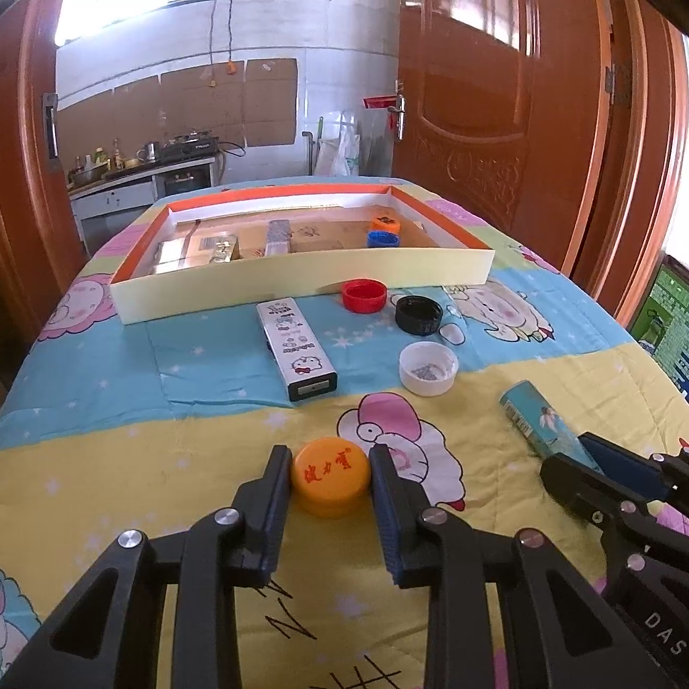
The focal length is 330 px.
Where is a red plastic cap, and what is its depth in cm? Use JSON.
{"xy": [362, 295], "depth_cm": 22.2}
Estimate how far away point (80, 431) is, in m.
0.129
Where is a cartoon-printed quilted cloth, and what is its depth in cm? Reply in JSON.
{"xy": [142, 426], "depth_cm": 13.6}
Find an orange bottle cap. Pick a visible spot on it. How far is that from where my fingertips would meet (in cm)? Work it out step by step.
Where the fingertips would meet: pixel (331, 454), depth ≈ 13.1 cm
Orange bottle cap: pixel (330, 472), depth ≈ 11.0 cm
Ahead = object depth − fingertip depth = 11.0 − 13.1 = -2.1 cm
Right of the fingertips ≈ 0.0 cm
Down from the fingertips ≈ 0.1 cm
Total distance = √(ahead² + right² + down²) = √((-2.1)² + 0.0² + 0.1²) = 2.1 cm
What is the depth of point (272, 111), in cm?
160.7
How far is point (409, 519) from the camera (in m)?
0.078
